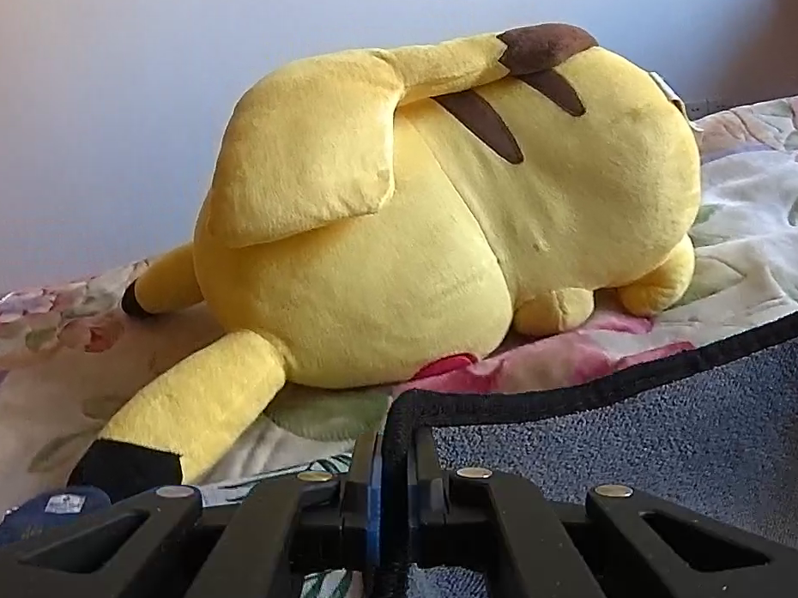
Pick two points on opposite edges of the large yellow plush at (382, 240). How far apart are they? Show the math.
True span ≈ 21.9 cm
Opposite edges: (316, 57), (427, 364)
Apparent span = √((427 - 316)² + (364 - 57)²) = 326 px
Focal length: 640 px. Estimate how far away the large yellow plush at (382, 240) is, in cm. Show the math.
Depth = focal length × true span / apparent span = 640 × 21.9 / 326 = 43.0 cm
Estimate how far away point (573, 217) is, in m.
0.431
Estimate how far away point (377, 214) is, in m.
0.396
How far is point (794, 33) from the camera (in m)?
1.416
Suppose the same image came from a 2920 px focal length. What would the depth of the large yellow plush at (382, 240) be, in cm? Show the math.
Depth = focal length × true span / apparent span = 2920 × 21.9 / 326 = 196.2 cm
